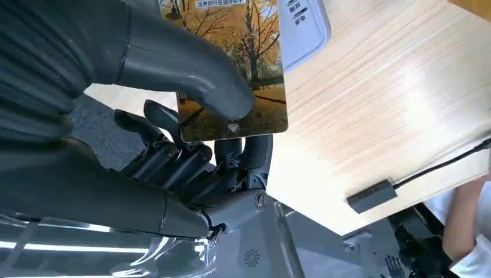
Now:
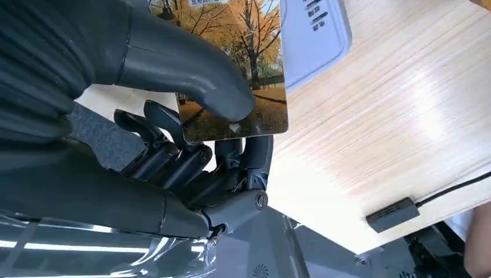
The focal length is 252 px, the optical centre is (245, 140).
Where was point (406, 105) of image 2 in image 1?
[381, 89]
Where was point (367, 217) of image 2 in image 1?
[348, 199]
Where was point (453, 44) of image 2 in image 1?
[422, 31]
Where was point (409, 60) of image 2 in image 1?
[381, 45]
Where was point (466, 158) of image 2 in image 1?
[439, 142]
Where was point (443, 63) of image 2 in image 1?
[413, 49]
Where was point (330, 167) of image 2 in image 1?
[312, 148]
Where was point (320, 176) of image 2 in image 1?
[303, 157]
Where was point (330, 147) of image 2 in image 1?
[311, 128]
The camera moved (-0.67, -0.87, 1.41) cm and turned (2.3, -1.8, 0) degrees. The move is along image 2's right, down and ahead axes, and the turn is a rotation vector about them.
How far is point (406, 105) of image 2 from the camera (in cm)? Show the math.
Same point in image 1: (381, 89)
Lens distortion: small
Corrected for the turn = (381, 89) rotated by (-2.3, 1.8, 0) degrees = (390, 99)
Disparity in x = 390 - 406 = -16 px
Pixels from centre = 390 - 245 = 145 px
Depth = (focal length · move right - pixels from centre · move ahead) / disparity = (252 · (-0.67) - 145 · 1.41) / (-16) = (-168.84 - 204.45) / (-16) = -373.29 / (-16) = 23.3 cm
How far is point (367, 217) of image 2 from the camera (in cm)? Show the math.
Same point in image 1: (348, 199)
Lens distortion: small
Corrected for the turn = (348, 199) rotated by (-2.3, 1.8, 0) degrees = (358, 211)
Disparity in x = 358 - 367 = -9 px, too small to triangulate
Depth by eye ≈ 41.4 cm
